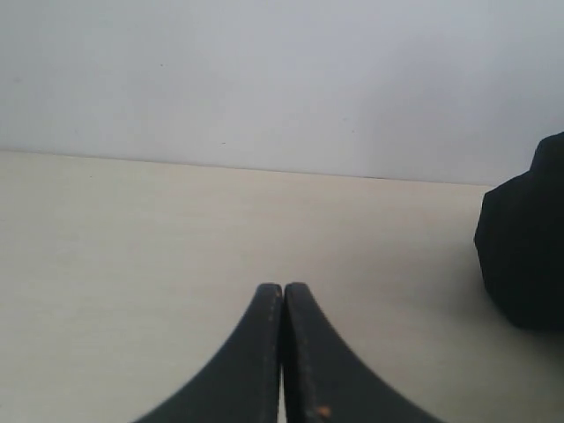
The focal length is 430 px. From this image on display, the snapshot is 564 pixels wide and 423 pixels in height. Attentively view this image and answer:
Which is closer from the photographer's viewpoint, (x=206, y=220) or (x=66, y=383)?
(x=66, y=383)

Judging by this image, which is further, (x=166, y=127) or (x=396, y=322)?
(x=166, y=127)

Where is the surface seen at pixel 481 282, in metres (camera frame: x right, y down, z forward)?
(0.233, 0.103, 0.510)

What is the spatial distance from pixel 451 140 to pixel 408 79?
12.5 cm

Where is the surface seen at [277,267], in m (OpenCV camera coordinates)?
(-0.004, 0.087, 0.514)

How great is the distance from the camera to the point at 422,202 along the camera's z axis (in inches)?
26.19

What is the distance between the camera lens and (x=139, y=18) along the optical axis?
61.4 centimetres

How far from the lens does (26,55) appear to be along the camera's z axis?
657mm

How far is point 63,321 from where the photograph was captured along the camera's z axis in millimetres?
430

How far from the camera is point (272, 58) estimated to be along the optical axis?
0.630 meters

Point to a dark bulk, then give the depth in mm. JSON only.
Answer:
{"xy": [530, 247], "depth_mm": 391}

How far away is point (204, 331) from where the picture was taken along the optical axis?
1.397 ft

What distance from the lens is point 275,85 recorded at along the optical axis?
652 millimetres

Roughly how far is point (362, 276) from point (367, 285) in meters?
0.015

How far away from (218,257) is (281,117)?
10.34 inches

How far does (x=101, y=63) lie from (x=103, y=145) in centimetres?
14.2

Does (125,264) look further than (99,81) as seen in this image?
No

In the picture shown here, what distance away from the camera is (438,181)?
0.722 metres
